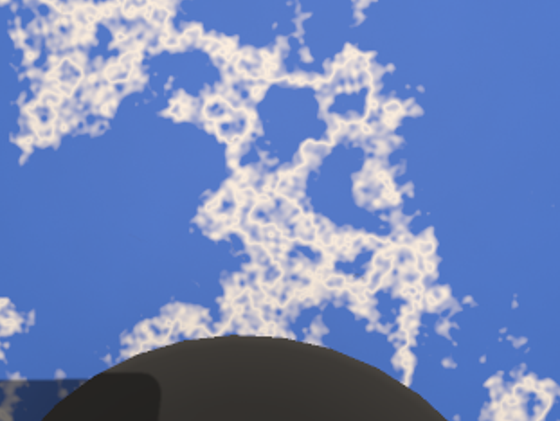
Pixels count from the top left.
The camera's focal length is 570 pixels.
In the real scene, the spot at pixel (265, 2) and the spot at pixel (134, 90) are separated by 1.9in, point to point.
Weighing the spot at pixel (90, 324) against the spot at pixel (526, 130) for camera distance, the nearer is the spot at pixel (90, 324).
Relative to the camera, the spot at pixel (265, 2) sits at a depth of 7.5in.
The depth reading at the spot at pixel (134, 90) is 7.2in.
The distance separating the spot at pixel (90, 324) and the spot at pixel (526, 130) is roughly 5.8in.
